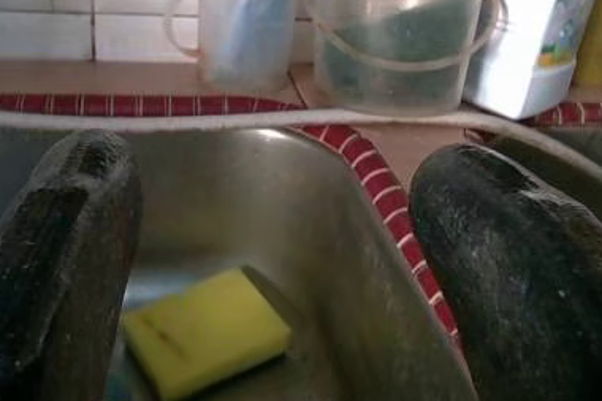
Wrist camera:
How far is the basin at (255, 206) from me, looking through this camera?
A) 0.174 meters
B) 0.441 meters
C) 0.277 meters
B

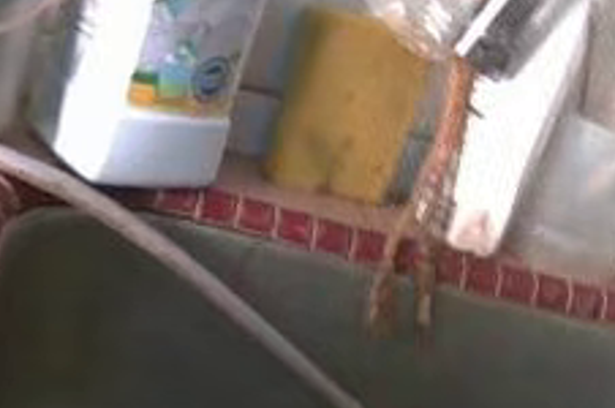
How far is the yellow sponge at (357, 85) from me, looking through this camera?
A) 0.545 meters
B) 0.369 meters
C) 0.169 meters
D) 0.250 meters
A

